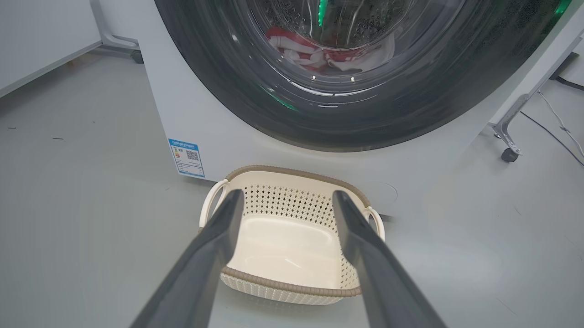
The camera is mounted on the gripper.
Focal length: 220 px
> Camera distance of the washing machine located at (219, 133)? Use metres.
0.454
